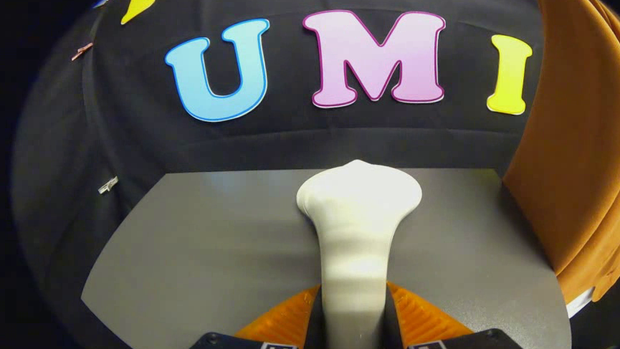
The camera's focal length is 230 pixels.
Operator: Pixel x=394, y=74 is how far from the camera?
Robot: approx. 0.505 m
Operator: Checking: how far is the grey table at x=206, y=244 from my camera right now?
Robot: approx. 0.243 m
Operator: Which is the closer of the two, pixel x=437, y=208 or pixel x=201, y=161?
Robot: pixel x=437, y=208
